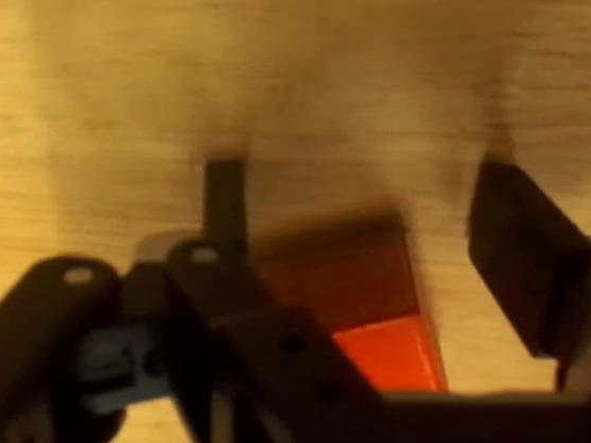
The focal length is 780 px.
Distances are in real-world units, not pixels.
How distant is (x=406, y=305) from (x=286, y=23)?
0.058 metres

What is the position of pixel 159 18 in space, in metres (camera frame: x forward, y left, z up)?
(0.143, 0.025, 0.038)

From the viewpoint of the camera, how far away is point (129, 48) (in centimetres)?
14.5

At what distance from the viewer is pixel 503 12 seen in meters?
0.147

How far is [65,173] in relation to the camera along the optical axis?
0.158 meters

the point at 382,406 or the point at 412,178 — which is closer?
the point at 382,406

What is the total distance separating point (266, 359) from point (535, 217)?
69 millimetres

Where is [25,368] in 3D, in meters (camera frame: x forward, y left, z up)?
(0.094, 0.034, -0.018)

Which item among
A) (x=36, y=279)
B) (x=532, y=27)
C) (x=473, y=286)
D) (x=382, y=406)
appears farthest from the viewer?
(x=473, y=286)

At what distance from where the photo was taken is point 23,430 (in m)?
0.092

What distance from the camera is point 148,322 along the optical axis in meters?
0.116

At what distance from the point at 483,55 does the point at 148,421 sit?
0.386ft

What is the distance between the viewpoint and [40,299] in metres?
0.108

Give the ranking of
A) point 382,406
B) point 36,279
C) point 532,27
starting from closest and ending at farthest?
point 382,406
point 36,279
point 532,27

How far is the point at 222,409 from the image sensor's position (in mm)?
101

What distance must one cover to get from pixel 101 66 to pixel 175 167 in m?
0.026

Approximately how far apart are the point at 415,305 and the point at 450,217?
0.024m

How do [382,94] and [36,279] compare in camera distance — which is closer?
[36,279]

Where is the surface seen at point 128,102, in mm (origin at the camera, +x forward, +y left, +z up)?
(151, 33, 23)

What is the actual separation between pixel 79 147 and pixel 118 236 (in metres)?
0.022

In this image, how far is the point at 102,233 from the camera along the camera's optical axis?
0.544ft

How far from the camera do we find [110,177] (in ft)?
0.521
